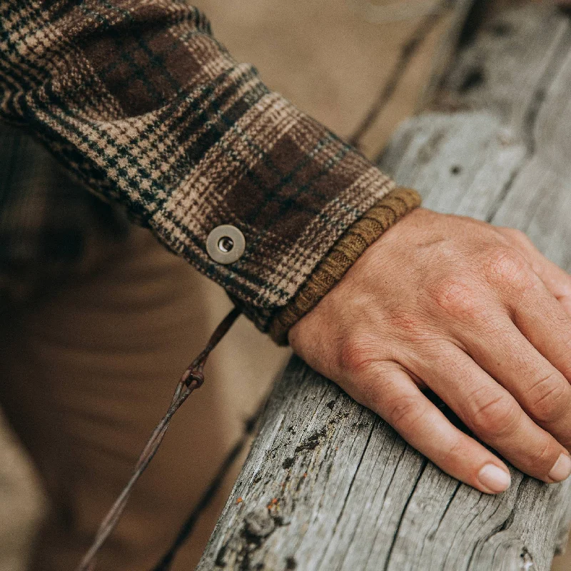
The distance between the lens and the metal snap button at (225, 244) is 33 centimeters.
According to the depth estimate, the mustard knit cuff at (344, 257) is 33 centimeters from the camera.
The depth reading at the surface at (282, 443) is 32 centimeters.
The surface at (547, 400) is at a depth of 31 centimeters.
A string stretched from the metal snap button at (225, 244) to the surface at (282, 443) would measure 9 centimeters.
